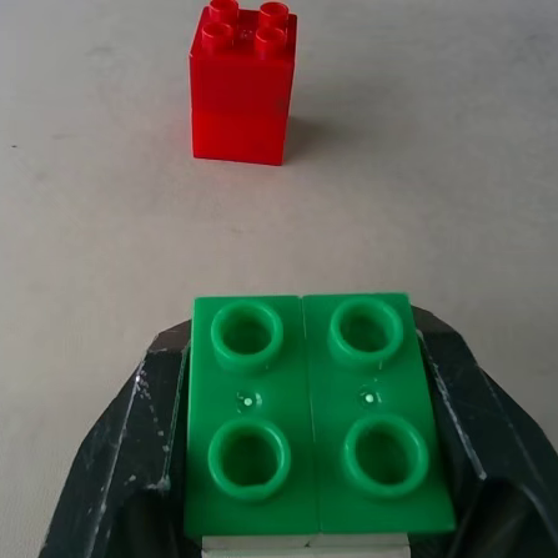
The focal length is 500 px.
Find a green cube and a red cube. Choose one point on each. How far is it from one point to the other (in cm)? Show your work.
Green cube: at (315, 413), depth ≈ 6.7 cm
Red cube: at (245, 81), depth ≈ 14.8 cm
Difference in the image plane ≈ 8.1 cm
Depth difference = 14.8 - 6.7 = 8.1 cm
Straight-line distance = √(difference in the image plane² + depth difference²) = √(8.1² + 8.1²) = 11.5 cm
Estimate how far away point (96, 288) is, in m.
0.13
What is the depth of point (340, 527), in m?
0.06
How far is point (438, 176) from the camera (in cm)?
16.4
